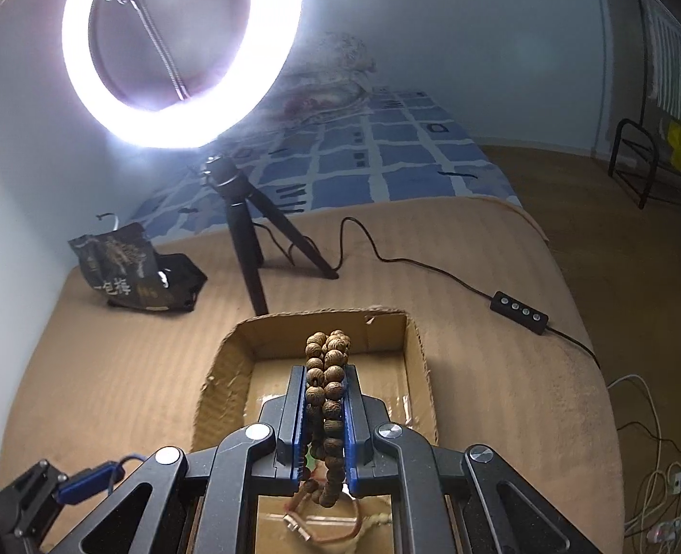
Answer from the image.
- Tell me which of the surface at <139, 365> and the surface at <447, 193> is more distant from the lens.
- Farther: the surface at <447, 193>
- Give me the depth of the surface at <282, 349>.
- Its depth is about 11.2in.
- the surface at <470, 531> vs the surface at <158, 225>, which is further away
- The surface at <158, 225> is the more distant one.
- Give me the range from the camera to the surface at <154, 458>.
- Estimated at 2.2in.
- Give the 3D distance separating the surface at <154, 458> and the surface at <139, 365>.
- Straight line: 14.0in.
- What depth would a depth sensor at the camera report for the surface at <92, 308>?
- About 17.0in.
